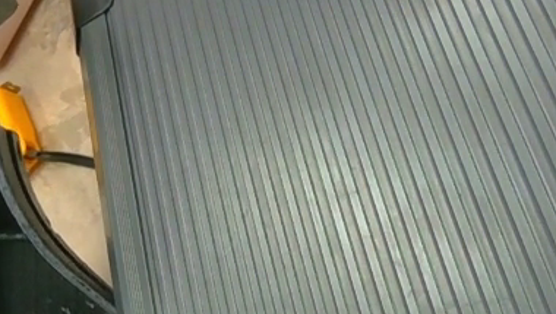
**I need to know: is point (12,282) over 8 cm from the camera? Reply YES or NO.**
YES

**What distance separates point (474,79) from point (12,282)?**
15.7 cm

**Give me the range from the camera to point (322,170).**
15.1 cm

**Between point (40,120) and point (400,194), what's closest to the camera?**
Point (400,194)

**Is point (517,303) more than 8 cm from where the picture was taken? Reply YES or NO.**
YES

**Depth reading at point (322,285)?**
14.3 cm

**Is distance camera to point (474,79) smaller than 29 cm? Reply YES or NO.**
YES

